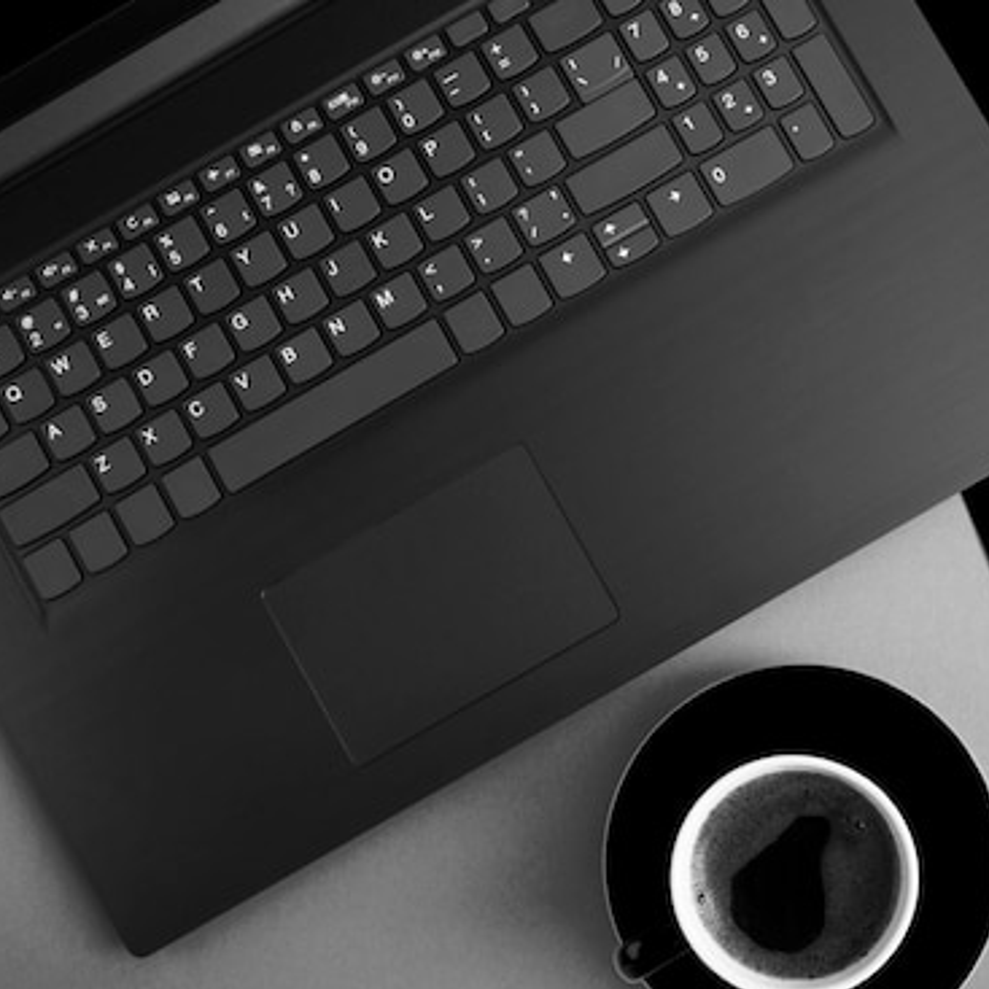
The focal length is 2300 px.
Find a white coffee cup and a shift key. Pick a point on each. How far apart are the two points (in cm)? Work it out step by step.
White coffee cup: pixel (847, 898), depth ≈ 78.1 cm
Shift key: pixel (623, 171), depth ≈ 78.7 cm
Gap in the image plane ≈ 25.9 cm
Depth gap = 78.7 - 78.1 = 0.6 cm
Total distance = √(gap in the image plane² + depth gap²) = √(25.9² + 0.6²) = 25.9 cm
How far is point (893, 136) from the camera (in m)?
0.789
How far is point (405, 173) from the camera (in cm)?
79.0
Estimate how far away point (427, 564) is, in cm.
79.4
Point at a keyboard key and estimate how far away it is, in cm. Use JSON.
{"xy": [332, 405], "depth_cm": 78.8}
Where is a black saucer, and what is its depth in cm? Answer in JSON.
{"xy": [863, 747], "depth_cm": 80.0}
